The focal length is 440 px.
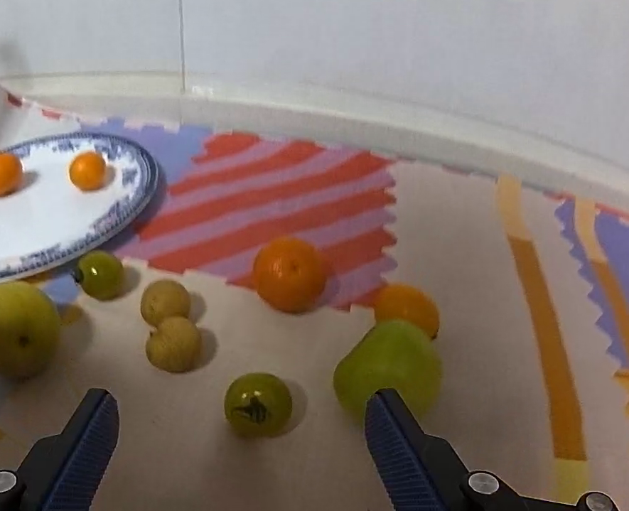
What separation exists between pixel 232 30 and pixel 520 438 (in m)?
0.385

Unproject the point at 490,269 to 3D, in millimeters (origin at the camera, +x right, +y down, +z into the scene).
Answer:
(130, 9, 304)

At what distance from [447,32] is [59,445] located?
388 mm

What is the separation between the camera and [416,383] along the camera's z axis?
0.174 meters

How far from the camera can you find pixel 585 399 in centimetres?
22.1

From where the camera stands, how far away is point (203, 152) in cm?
38.7

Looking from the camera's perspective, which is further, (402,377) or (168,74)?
(168,74)

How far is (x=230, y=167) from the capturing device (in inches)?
14.57

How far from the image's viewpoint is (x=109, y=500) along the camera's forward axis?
14.8cm

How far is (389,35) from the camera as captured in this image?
0.344 m

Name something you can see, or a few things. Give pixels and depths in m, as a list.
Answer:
- yellow-green pear (15, 330): 0.166 m
- blue-rimmed white plate (0, 249): 0.254 m
- green apple (389, 376): 0.174 m

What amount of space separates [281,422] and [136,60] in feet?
1.247

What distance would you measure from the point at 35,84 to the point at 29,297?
1.212ft

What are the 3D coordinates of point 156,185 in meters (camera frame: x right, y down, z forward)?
(-0.119, -0.054, 0.314)

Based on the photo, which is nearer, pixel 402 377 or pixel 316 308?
pixel 402 377

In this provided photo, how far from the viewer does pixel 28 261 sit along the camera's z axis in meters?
0.235

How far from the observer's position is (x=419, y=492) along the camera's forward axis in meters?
0.078

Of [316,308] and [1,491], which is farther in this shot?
[316,308]
